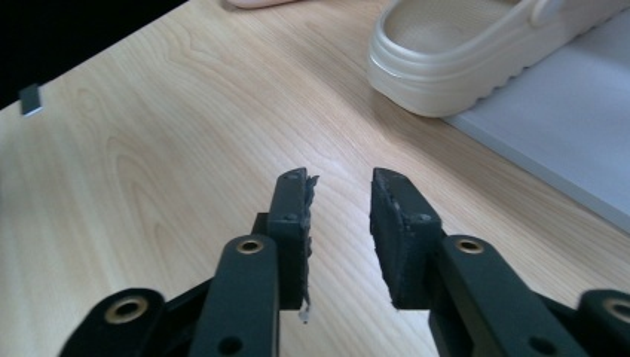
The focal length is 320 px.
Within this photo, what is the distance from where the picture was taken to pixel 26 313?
221 millimetres

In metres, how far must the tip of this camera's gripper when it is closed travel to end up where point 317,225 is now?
0.108

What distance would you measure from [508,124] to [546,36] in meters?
0.065

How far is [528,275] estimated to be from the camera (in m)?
0.179

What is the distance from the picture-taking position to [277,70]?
305 mm

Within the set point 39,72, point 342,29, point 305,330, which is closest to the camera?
point 305,330

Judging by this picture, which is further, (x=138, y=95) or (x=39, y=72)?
(x=39, y=72)

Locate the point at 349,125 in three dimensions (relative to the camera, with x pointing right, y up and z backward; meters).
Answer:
(0.028, 0.041, -0.256)

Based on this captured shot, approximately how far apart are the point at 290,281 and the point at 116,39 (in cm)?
43.8

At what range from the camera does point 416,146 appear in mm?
235

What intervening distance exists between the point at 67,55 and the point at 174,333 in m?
0.447

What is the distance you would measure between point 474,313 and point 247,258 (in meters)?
0.044

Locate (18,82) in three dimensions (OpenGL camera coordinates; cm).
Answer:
(-33.7, 10.9, -36.6)

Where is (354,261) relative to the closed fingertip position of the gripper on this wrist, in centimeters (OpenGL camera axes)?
(1.6, -4.5, -8.8)

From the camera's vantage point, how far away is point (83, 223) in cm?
25.2

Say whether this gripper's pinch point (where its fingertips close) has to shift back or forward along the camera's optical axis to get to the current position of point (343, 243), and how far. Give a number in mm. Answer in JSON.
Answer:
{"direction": "forward", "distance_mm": 95}

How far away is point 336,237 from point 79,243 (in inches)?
7.71

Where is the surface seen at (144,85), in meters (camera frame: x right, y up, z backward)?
(-0.174, 0.095, -0.329)

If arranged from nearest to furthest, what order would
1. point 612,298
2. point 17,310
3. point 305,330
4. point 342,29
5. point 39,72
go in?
point 612,298 → point 305,330 → point 17,310 → point 342,29 → point 39,72

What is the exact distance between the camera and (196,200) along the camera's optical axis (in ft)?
0.802

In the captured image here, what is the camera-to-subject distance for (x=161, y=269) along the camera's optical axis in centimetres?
22.0

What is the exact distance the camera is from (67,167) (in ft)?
0.945

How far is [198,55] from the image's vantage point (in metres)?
0.339

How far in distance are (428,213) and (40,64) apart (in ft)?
1.550

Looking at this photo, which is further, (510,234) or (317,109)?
(317,109)

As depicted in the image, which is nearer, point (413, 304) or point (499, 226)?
point (413, 304)

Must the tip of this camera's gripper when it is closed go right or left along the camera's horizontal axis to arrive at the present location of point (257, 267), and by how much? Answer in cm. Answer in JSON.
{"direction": "left", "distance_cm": 2.0}
